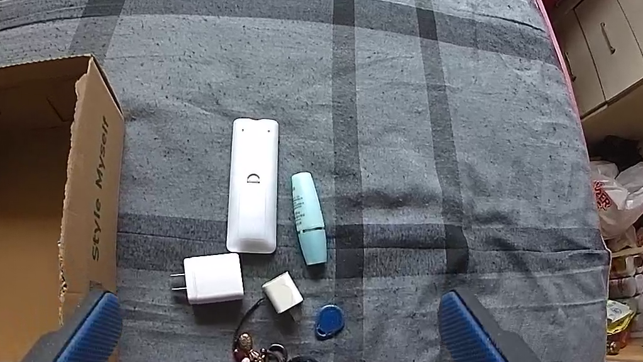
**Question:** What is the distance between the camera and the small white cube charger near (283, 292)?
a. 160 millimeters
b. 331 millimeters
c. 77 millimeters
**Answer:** b

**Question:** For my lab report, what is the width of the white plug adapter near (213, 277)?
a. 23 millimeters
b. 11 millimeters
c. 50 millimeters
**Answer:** c

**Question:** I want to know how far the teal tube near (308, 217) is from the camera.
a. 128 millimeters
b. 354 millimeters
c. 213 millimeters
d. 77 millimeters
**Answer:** b

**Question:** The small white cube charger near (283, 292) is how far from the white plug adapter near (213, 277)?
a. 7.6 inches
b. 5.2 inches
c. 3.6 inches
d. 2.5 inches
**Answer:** d

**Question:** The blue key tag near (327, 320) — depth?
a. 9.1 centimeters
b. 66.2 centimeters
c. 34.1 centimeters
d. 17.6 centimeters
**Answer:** c

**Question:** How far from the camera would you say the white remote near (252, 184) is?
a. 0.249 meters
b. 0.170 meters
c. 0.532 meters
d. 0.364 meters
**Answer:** d

